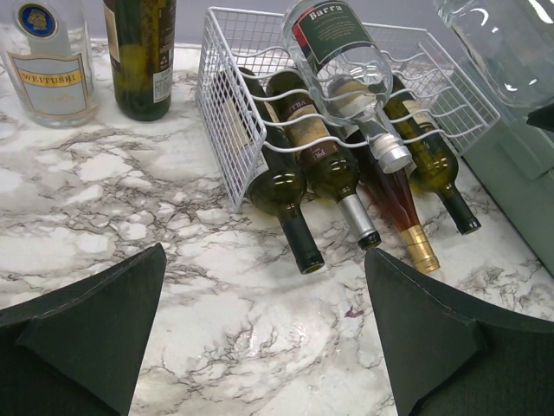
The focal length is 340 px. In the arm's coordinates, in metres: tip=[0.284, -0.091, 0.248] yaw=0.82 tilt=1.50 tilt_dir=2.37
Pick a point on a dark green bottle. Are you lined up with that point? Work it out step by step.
Dark green bottle: at (141, 25)
Where the gripper would land, going straight down: (206, 365)
Gap right in the picture ≈ -0.123 m
Gap up in the picture ≈ 0.300 m
Picture right, in the arm's axes = (cos(yaw), sin(yaw)) = (cos(0.82), sin(0.82)) = (0.682, 0.731)
Picture up, in the arm's axes = (-sin(yaw), cos(yaw)) = (-0.731, 0.682)
Move = gap right × picture right + gap up × picture up = -0.123 × (0.682, 0.731) + 0.300 × (-0.731, 0.682) = (-0.303, 0.115) m
Target = tip + move = (0.284, -0.091) + (-0.303, 0.115) = (-0.019, 0.024) m
Length of the move = √((-0.303)² + 0.115²) = 0.324 m
Lined up (within 0.02 m)? 0.324 ≥ 0.02, so no
